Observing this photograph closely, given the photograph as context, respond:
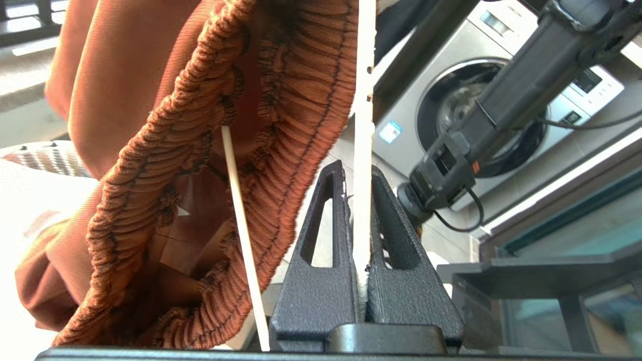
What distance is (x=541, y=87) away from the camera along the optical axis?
399mm

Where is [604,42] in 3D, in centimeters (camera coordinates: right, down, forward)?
(30.5, -15.3, 34.7)

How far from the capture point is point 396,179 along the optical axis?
1.676m

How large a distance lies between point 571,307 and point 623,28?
297mm

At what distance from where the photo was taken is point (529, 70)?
40.3 centimetres

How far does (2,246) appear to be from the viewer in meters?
0.407

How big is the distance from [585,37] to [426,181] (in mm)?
301

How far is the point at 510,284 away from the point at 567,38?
0.284 metres

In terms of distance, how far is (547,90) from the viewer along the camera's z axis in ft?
1.304

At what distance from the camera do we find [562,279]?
336 millimetres

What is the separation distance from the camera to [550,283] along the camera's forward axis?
0.347 m

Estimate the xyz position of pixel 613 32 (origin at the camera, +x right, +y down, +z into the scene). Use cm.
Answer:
(30.6, -15.9, 33.8)

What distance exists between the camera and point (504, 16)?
3.624 feet

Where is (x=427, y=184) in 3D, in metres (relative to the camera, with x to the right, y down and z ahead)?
(0.191, 0.000, 0.587)
